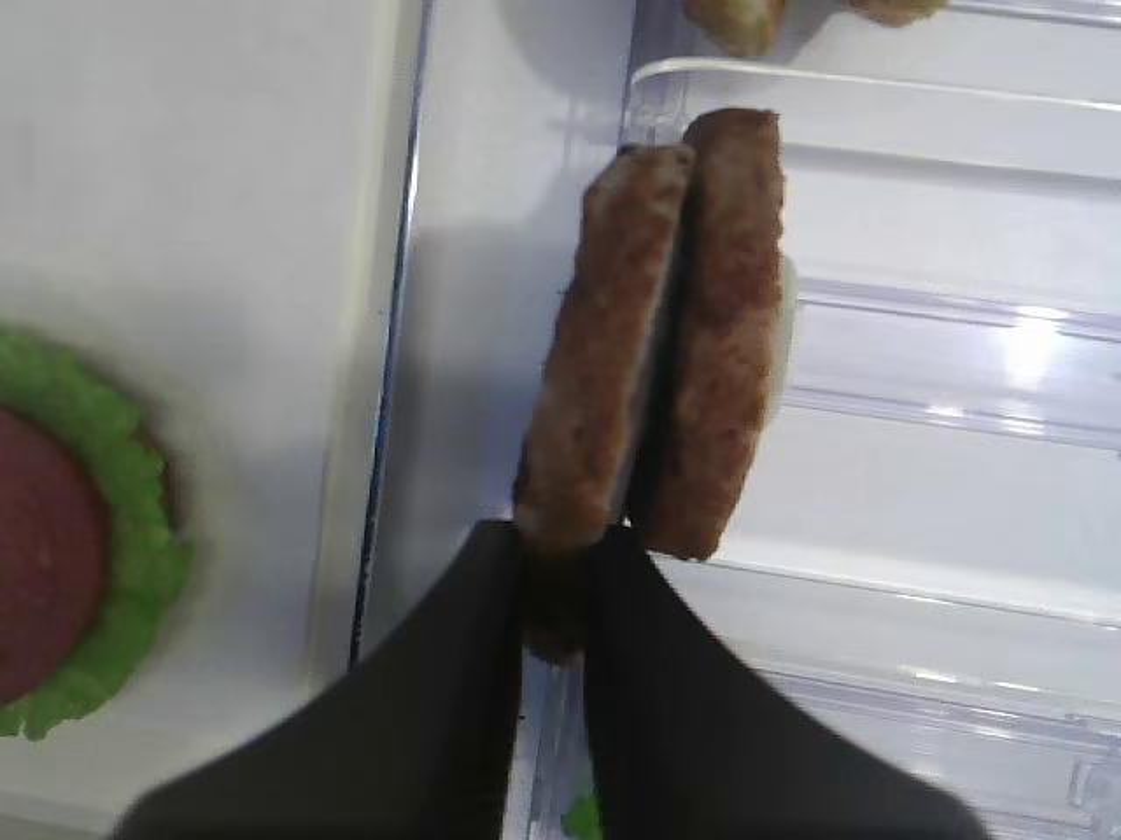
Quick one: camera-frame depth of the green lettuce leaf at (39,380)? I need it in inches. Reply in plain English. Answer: 9.0 in, roughly.
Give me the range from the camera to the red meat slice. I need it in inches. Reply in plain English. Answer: Roughly 8.8 in from the viewpoint.
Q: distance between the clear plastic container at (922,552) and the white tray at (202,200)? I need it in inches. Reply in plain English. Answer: It's about 8.7 in.
